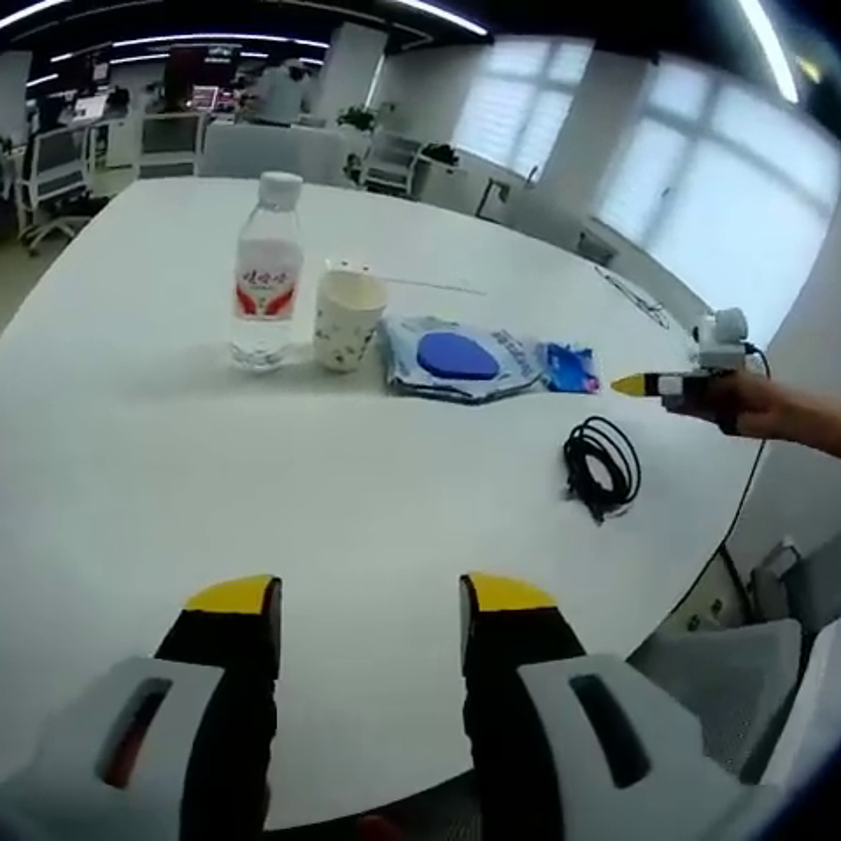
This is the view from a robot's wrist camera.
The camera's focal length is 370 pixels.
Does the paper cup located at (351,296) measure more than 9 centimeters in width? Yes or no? no
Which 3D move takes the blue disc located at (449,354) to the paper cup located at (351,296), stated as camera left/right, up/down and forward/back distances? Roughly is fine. left by 11 centimeters, up by 3 centimeters and back by 10 centimeters
